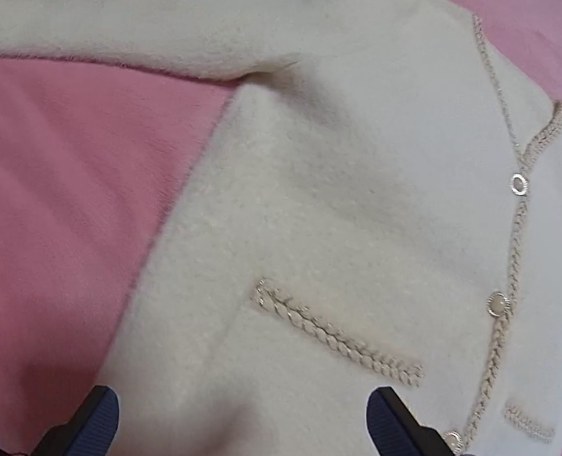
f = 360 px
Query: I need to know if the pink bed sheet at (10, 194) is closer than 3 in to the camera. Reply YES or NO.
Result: NO
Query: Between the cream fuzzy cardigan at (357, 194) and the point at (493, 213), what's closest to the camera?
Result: It's the cream fuzzy cardigan at (357, 194).
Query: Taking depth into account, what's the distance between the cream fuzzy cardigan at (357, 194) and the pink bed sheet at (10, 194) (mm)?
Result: Estimated: 247 mm.
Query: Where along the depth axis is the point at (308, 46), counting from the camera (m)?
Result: 0.278 m.
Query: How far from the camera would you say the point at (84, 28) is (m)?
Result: Roughly 0.227 m from the viewpoint.
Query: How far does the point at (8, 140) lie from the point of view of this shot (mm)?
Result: Roughly 193 mm from the viewpoint.
